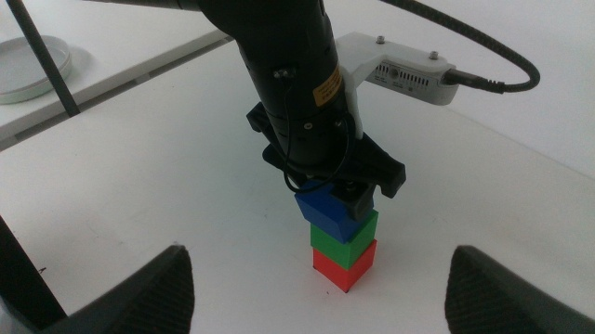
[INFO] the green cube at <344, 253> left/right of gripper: Right.
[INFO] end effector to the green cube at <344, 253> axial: 0.258 m.
